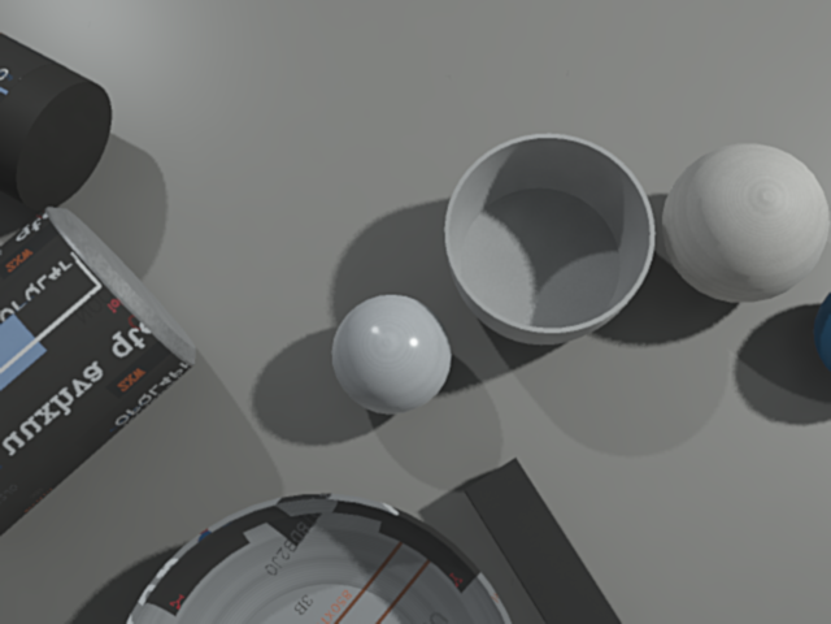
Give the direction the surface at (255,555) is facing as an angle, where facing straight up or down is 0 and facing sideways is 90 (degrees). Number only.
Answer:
37
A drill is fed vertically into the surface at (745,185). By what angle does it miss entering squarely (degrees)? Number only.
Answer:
16
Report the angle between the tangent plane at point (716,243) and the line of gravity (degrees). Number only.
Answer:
42
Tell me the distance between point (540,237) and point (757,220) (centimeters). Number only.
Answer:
8.5
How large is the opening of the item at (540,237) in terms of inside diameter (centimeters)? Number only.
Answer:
6.9
